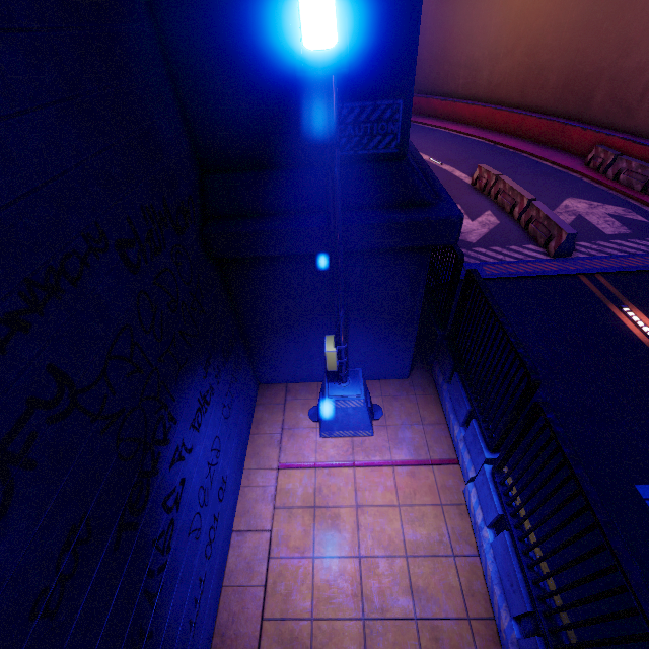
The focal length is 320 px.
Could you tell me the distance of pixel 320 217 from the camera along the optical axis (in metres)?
4.57

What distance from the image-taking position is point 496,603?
4281mm

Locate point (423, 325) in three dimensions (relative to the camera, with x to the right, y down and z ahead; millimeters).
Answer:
(2403, 12, 7887)

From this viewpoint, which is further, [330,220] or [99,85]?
[330,220]

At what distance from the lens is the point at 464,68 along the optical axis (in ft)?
74.1

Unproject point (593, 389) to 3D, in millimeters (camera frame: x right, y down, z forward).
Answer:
(5801, 1409, 6992)

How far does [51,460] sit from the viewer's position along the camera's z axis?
2.11 m

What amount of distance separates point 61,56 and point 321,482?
613 cm

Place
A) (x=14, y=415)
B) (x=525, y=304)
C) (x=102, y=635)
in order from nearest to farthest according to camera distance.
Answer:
(x=14, y=415) → (x=102, y=635) → (x=525, y=304)

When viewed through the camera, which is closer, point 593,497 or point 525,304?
point 593,497

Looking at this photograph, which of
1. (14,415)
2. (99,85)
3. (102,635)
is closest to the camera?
(14,415)

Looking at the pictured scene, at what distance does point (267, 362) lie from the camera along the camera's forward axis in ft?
22.7

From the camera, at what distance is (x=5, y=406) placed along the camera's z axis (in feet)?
6.04

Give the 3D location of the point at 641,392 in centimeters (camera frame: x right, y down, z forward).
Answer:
(670, 145, 686)

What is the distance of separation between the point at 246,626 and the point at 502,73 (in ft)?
93.4

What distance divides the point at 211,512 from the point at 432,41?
31709 millimetres

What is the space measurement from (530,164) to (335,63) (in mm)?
19295

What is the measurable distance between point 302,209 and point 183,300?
208cm

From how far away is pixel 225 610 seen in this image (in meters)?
4.57

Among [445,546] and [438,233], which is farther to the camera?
[445,546]

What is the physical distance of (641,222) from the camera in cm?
1199

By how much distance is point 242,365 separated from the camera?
6.29 m

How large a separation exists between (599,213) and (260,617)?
1656 cm
